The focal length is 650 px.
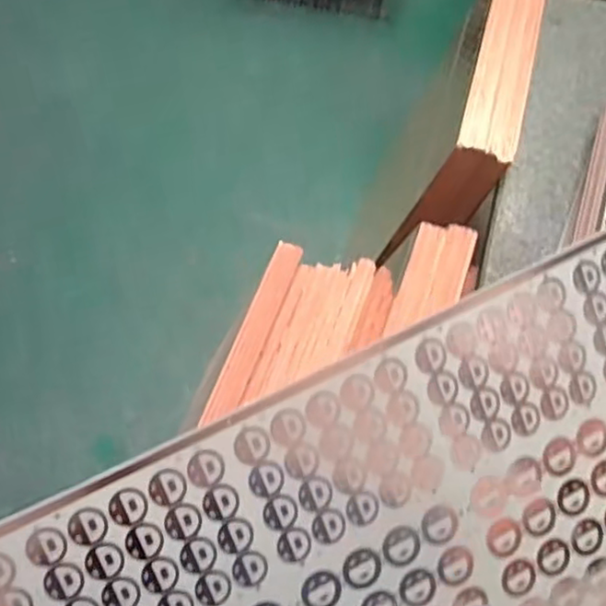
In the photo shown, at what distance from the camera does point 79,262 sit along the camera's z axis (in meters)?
1.214

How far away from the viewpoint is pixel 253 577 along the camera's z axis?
35.6 cm

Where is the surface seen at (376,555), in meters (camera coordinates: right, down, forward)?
(0.042, 0.151, 0.383)

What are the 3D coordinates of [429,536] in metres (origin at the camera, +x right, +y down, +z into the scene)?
(0.075, 0.143, 0.396)

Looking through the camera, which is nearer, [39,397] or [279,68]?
[39,397]

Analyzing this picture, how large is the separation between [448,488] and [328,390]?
102 mm

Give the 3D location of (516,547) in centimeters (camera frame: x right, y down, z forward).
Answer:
(13.1, 15.5, 41.7)

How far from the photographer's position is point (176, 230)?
1.245m

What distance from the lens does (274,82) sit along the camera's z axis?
1.502m

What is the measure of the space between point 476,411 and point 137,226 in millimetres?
972

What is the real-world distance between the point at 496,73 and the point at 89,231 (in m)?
0.799

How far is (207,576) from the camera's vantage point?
0.347 meters

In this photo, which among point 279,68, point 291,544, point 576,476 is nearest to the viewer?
point 291,544

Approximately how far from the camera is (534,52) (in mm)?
801

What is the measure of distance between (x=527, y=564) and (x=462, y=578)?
0.154ft

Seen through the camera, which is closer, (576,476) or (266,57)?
(576,476)

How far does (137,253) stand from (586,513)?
3.164 feet

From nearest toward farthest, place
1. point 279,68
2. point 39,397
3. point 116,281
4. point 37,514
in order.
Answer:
1. point 37,514
2. point 39,397
3. point 116,281
4. point 279,68

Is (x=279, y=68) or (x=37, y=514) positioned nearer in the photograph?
(x=37, y=514)

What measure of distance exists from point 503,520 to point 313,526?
0.126 metres

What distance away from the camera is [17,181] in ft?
4.223

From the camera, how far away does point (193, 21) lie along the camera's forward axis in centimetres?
163.1

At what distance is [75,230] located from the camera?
1.245 m
